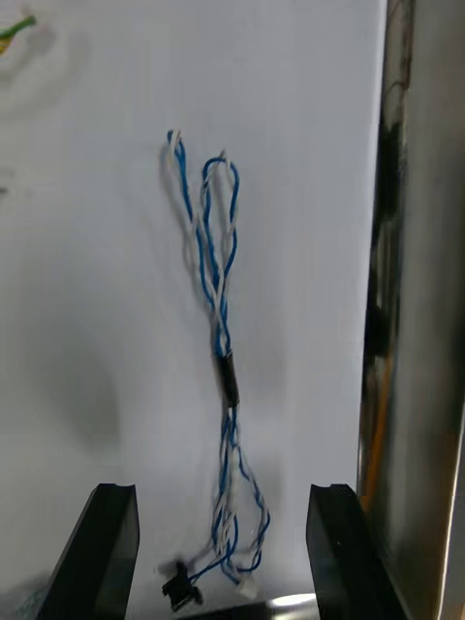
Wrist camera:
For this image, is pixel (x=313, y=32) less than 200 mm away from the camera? Yes
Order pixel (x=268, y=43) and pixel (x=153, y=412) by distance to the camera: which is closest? Pixel (x=268, y=43)
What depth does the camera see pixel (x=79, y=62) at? Approximately 90 mm
